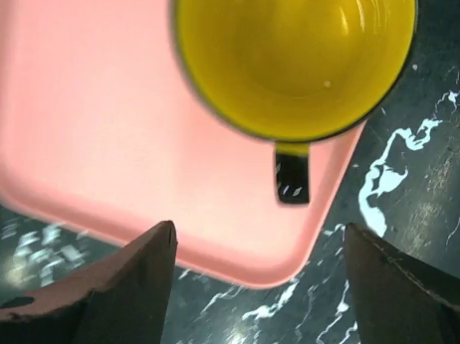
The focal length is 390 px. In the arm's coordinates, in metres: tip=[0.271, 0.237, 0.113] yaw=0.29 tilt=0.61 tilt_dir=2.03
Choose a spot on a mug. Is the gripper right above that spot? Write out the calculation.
Mug: at (294, 29)
Where the gripper would land: (278, 169)
Offset right in the picture ≈ 0.009 m
Offset up in the picture ≈ 0.081 m
Picture right, in the arm's axes = (cos(yaw), sin(yaw)) = (cos(0.29), sin(0.29)) = (0.958, 0.286)
Picture up, in the arm's axes = (-sin(yaw), cos(yaw)) = (-0.286, 0.958)
Move = offset right × picture right + offset up × picture up = 0.009 × (0.958, 0.286) + 0.081 × (-0.286, 0.958) = (-0.015, 0.080) m
New position = tip + move = (0.271, 0.237) + (-0.015, 0.080) = (0.256, 0.317) m
Distance to move = √((-0.015)² + 0.080²) = 0.081 m
Lined up (within 0.02 m)? 0.081 ≥ 0.02, so no
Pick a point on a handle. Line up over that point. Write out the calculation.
Handle: at (292, 156)
Where the gripper would land: (278, 169)
Offset right in the picture ≈ 0.011 m
Offset up in the picture ≈ 0.025 m
Picture right, in the arm's axes = (cos(yaw), sin(yaw)) = (cos(0.29), sin(0.29)) = (0.958, 0.286)
Picture up, in the arm's axes = (-sin(yaw), cos(yaw)) = (-0.286, 0.958)
Move = offset right × picture right + offset up × picture up = 0.011 × (0.958, 0.286) + 0.025 × (-0.286, 0.958) = (0.003, 0.027) m
New position = tip + move = (0.271, 0.237) + (0.003, 0.027) = (0.274, 0.264) m
Distance to move = √(0.003² + 0.027²) = 0.027 m
Lined up before the move (within 0.02 m)? 0.027 ≥ 0.02, so no
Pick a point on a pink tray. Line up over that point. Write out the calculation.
Pink tray: at (97, 141)
Where the gripper would land: (278, 169)
Offset right in the picture ≈ -0.116 m
Offset up in the picture ≈ 0.016 m
Picture right, in the arm's axes = (cos(yaw), sin(yaw)) = (cos(0.29), sin(0.29)) = (0.958, 0.286)
Picture up, in the arm's axes = (-sin(yaw), cos(yaw)) = (-0.286, 0.958)
Move = offset right × picture right + offset up × picture up = -0.116 × (0.958, 0.286) + 0.016 × (-0.286, 0.958) = (-0.116, -0.018) m
New position = tip + move = (0.271, 0.237) + (-0.116, -0.018) = (0.155, 0.219) m
Distance to move = √((-0.116)² + (-0.018)²) = 0.117 m
Lined up before the move (within 0.02 m)? 0.117 ≥ 0.02, so no
